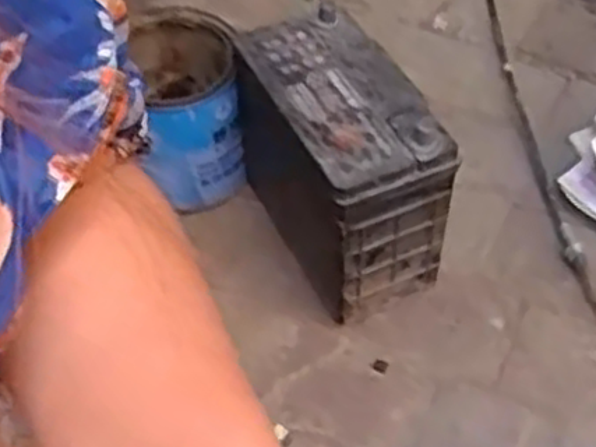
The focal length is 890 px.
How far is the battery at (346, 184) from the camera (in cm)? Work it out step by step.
Edges: (267, 25), (424, 286)
Physical size ~ 31.2 cm
Apparent size = sqrt((424 - 267)**2 + (286 - 25)**2) = 305 px
Distance = focal length * physical size / apparent size = 890 * 31.2 / 305 = 91.0 cm
